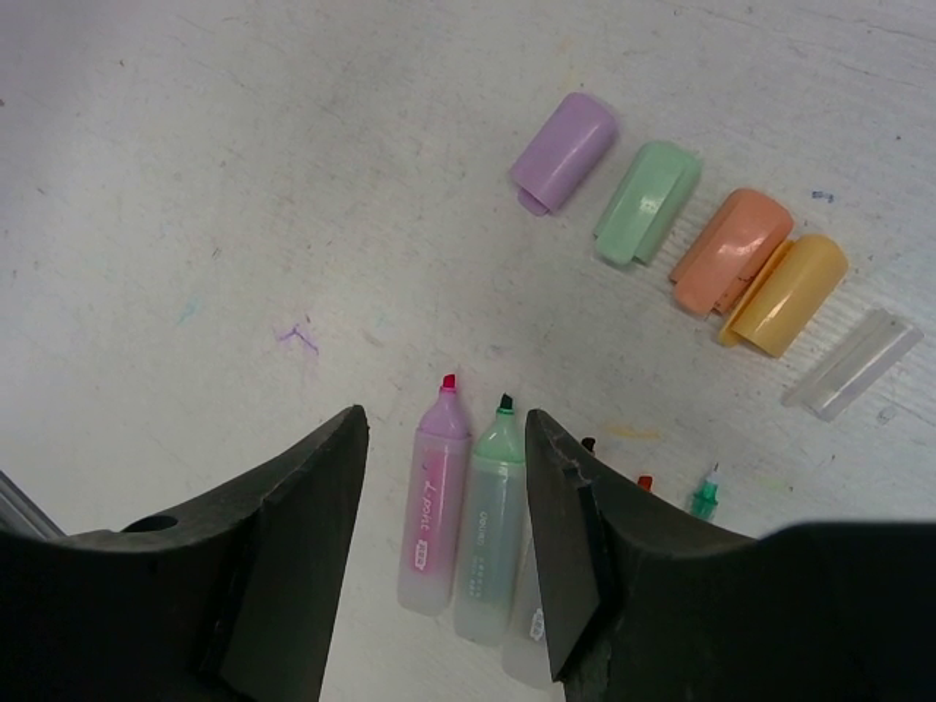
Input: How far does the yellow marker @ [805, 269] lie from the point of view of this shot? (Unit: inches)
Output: 7.1 inches
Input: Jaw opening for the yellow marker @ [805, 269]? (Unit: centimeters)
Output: 2.2 centimeters
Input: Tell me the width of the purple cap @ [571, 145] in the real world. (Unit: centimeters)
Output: 2.4 centimeters
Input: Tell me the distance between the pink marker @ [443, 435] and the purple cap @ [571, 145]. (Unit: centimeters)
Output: 12.5 centimeters
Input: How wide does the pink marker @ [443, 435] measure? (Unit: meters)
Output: 0.022 meters
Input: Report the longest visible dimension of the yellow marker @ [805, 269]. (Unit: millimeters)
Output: 40 millimeters
